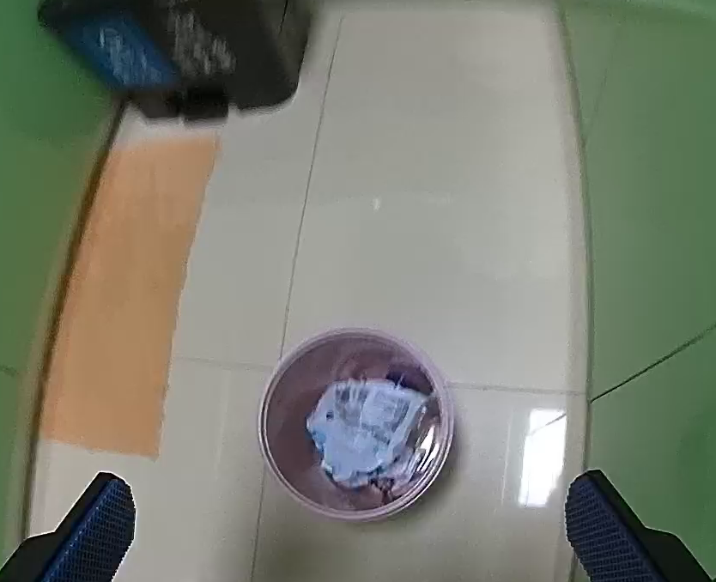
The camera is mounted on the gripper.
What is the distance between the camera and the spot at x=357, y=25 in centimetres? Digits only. 102.3
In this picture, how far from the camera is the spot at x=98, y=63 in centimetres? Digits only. 83.6
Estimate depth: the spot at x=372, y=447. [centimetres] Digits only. 63.1
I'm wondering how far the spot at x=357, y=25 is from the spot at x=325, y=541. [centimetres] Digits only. 98.1
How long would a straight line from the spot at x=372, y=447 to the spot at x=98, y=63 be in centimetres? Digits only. 82.7
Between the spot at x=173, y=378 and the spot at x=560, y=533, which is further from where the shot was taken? spot at x=173, y=378
